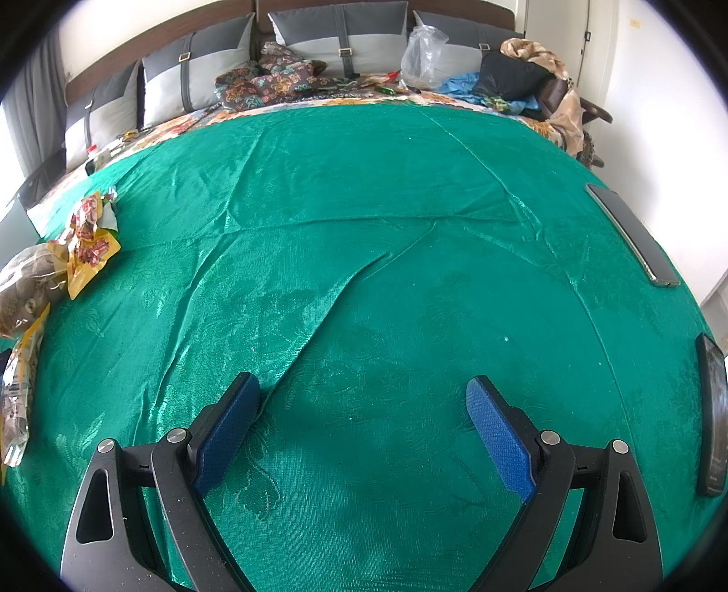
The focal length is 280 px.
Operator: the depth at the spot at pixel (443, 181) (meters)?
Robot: 0.225m from the camera.
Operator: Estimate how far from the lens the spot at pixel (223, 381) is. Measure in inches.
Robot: Roughly 4.6in from the viewpoint.
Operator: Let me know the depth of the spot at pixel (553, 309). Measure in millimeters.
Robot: 142mm, roughly.
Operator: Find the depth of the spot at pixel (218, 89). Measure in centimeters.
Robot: About 66.7cm.
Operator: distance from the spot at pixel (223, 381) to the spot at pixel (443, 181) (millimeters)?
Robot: Best guess: 227mm.
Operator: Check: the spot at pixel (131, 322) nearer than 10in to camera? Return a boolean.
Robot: True
